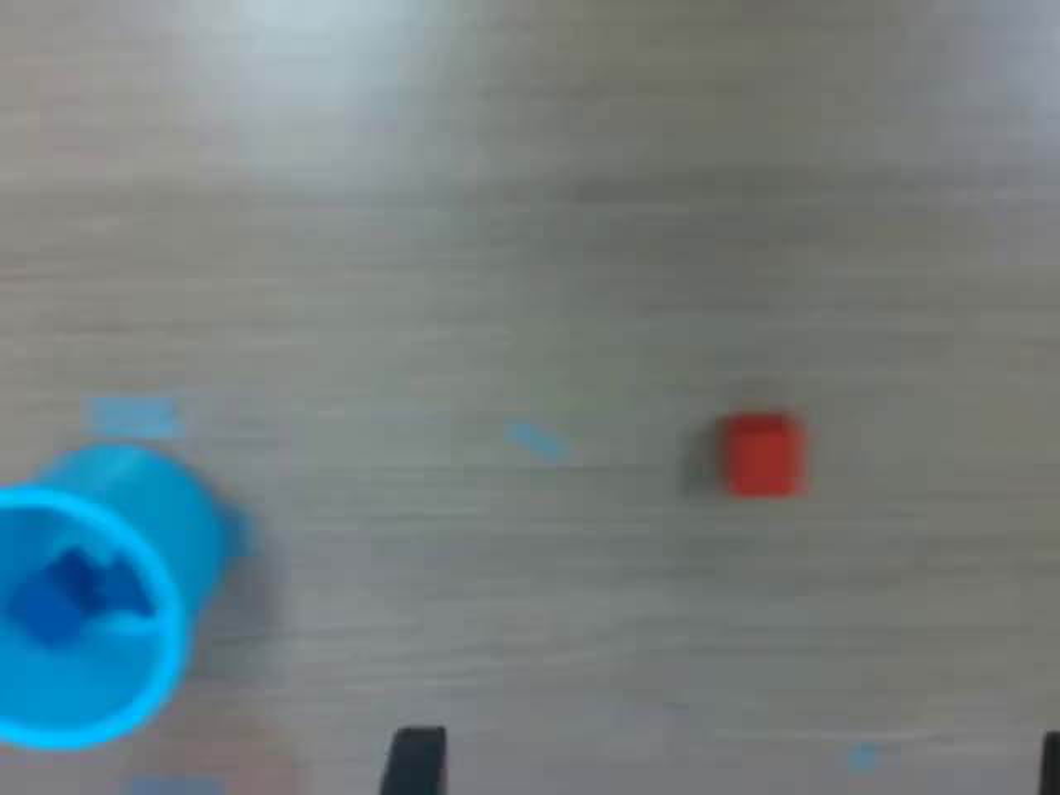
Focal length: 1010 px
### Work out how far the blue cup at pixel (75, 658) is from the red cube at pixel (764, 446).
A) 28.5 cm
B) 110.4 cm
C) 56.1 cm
A

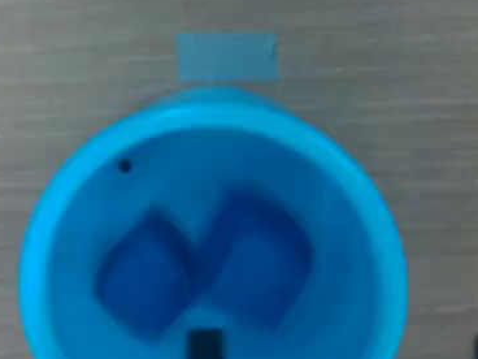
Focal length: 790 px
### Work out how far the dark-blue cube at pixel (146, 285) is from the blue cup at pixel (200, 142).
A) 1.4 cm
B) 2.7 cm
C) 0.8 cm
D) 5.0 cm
D

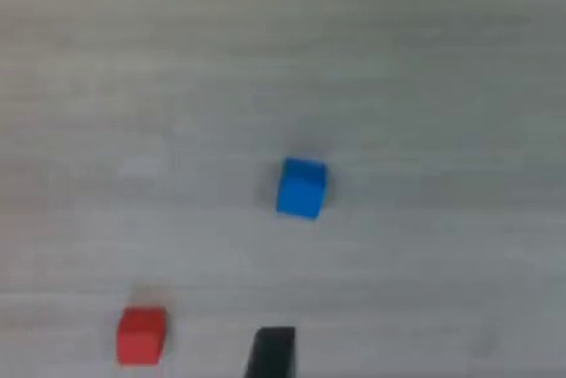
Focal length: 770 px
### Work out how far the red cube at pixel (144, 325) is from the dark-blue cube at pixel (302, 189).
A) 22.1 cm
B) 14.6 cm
B

